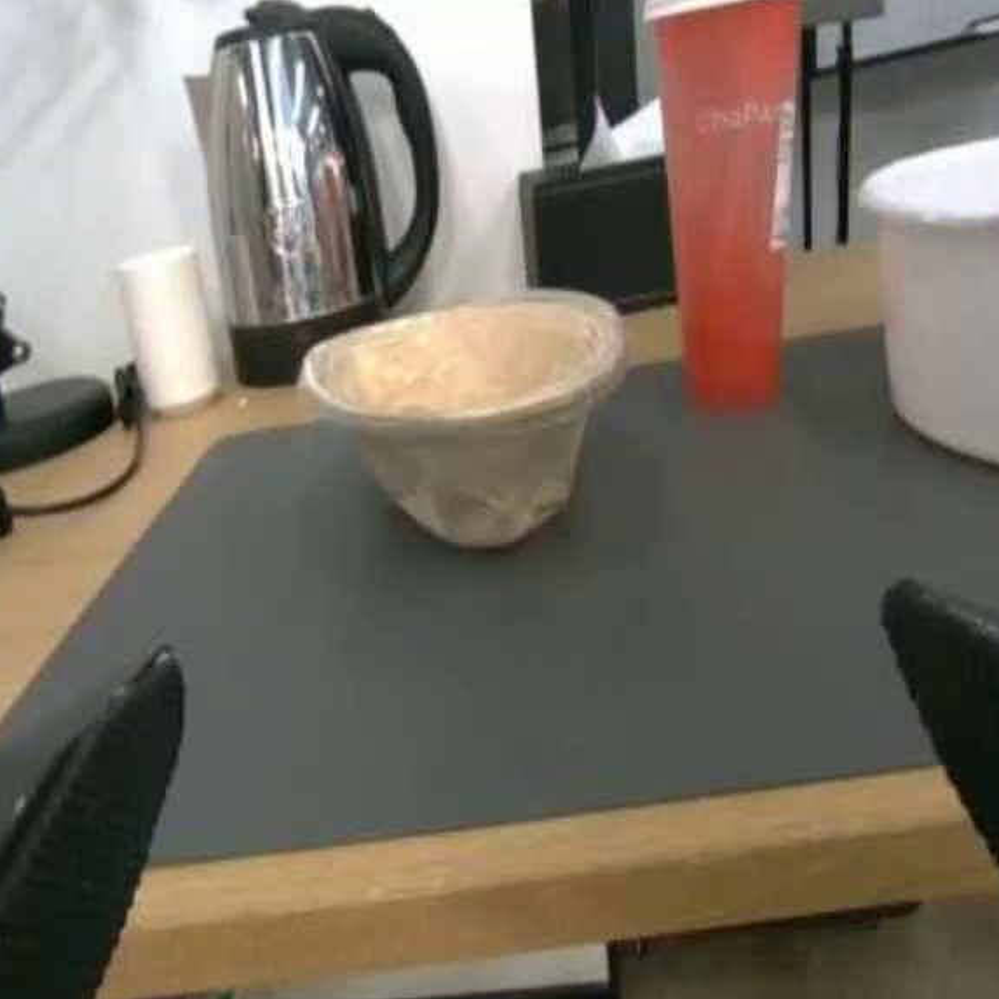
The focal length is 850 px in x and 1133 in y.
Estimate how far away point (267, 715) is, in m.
0.336
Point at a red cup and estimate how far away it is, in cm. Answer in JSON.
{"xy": [729, 56], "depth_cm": 44.7}
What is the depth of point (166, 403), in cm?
74.4
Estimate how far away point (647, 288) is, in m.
0.767
